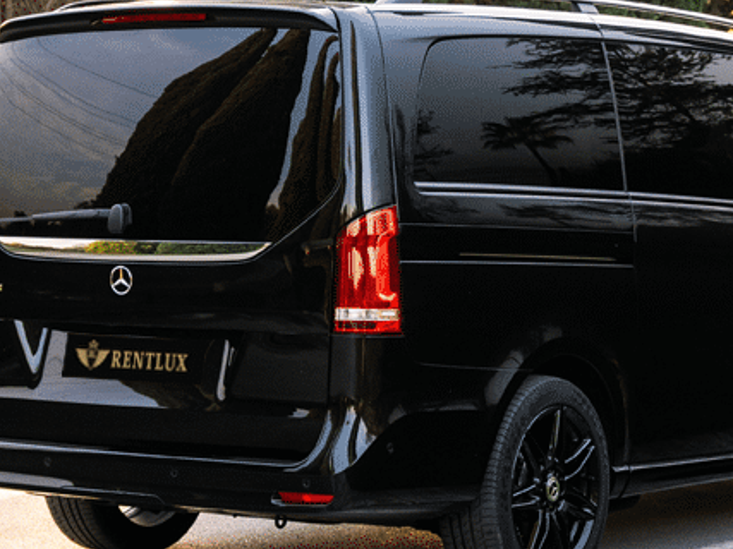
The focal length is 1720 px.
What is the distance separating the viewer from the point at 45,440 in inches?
245

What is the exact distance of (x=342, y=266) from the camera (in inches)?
226

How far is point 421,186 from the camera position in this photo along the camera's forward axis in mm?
5935

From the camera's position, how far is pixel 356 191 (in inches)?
227

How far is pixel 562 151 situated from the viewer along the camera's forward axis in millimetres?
6477

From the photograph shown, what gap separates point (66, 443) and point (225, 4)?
1652mm

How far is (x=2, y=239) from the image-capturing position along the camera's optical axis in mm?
6389

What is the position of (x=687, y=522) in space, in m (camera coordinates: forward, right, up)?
(7.97, 1.49, -1.15)

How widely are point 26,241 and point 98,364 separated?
0.55m

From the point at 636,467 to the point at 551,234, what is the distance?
3.45ft

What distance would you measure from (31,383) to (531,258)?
1.86m

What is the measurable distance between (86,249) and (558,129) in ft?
5.93

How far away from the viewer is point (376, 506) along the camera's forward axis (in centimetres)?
575

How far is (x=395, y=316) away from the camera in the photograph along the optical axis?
576 centimetres

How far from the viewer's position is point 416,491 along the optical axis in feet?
19.2

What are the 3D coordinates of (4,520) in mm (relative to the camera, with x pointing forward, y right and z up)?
(8361, -1729, -1177)

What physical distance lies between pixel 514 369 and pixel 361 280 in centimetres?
75

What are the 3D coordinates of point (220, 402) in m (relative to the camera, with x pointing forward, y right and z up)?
(5.88, -0.49, -0.43)
